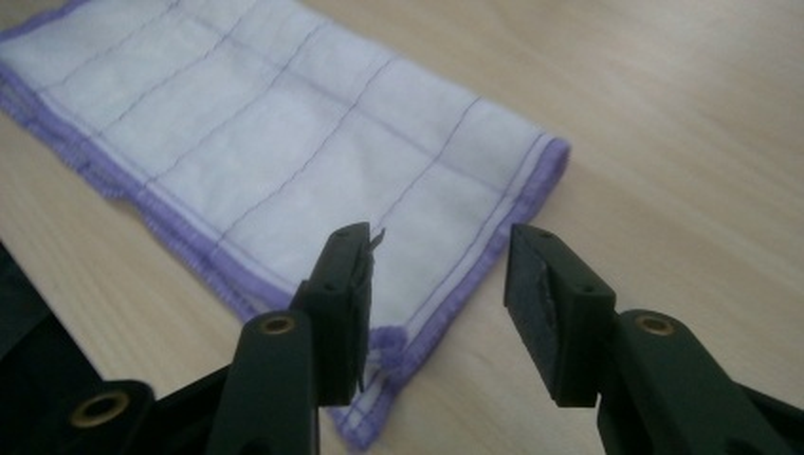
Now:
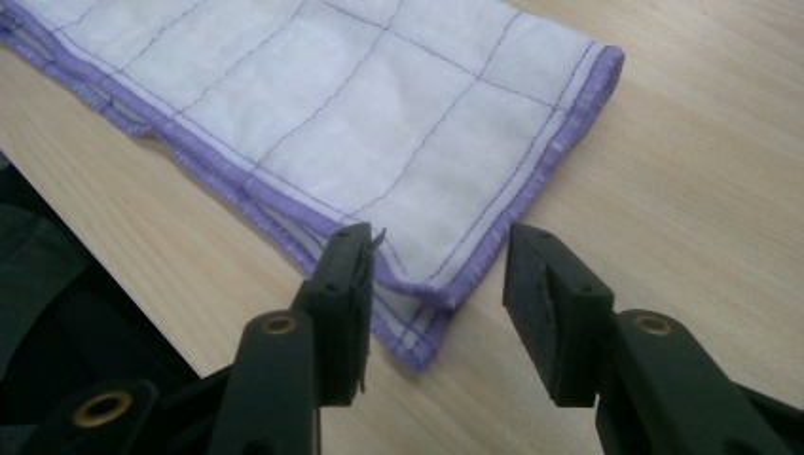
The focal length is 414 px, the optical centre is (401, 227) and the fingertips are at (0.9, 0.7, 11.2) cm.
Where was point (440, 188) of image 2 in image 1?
[393, 268]
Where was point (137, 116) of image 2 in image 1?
[112, 180]
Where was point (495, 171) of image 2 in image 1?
[446, 253]
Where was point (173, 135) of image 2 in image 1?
[144, 203]
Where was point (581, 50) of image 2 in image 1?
[531, 140]
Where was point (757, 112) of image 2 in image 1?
[691, 199]
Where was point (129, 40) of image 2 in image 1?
[110, 104]
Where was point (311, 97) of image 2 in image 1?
[279, 171]
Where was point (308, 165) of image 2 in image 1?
[270, 240]
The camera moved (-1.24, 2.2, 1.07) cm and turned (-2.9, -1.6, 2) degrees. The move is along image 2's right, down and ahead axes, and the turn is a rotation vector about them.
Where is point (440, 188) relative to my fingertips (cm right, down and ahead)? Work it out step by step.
In image 1: (393, 268)
Lens distortion: small
With the camera's turn undone = (393, 268) rotated by (2.9, 1.6, -2) degrees = (406, 247)
Parallax in y = 247 - 188 = 59 px
Pixels from centre = 247 - 227 = 20 px
Depth = (focal length * move down - pixels from centre * move ahead) / parallax = (414 * 2.2 - 20 * 1.07) / 59 = (910.8 - 21.4) / 59 = 889.4 / 59 = 15.1 cm
Right of the camera = (x - centre x) * depth / focal length = (440 - 401) * 15.1 / 414 = 1.4 cm
Down from the camera = (y - centre y) * depth / focal length = (188 - 227) * 15.1 / 414 = -1.4 cm
From the fingertips = (right, down, depth) - fingertips = (1.4, -1.4, 15.1) - (0.9, 0.7, 11.2) = (0.5, -2.1, 3.9) cm
If I closed now, would that point be between the fingertips? no
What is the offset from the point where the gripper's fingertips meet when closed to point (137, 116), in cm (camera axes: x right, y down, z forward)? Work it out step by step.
In image 1: (112, 180)
Lens distortion: small
With the camera's turn undone = (112, 180) rotated by (2.9, 1.6, -2) degrees = (125, 170)
Parallax in y = 170 - 116 = 54 px
Pixels from centre = 170 - 227 = -57 px
Depth = (focal length * move down - pixels from centre * move ahead) / parallax = (414 * 2.2 - (-57) * 1.07) / 54 = (910.8 - (-60.99)) / 54 = 971.79 / 54 = 18.0 cm
Right of the camera = (x - centre x) * depth / focal length = (137 - 401) * 18.0 / 414 = -11.5 cm
Down from the camera = (y - centre y) * depth / focal length = (116 - 227) * 18.0 / 414 = -4.8 cm
From the fingertips = (right, down, depth) - fingertips = (-11.5, -4.8, 18.0) - (0.9, 0.7, 11.2) = (-12.4, -5.5, 6.8) cm
If I closed now, would that point be between the fingertips? no
